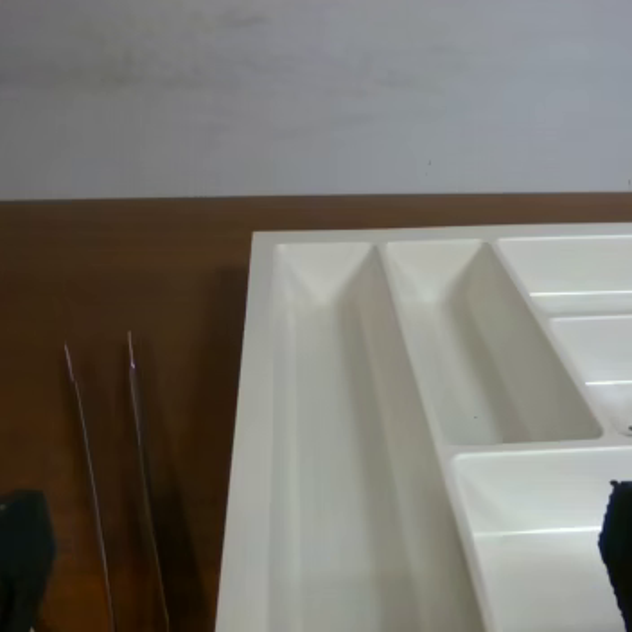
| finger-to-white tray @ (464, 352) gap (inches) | 12.0 |
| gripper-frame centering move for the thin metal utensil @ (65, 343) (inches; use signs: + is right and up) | (-7.2, -4.9) |
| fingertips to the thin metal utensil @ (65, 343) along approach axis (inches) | 10.9 |
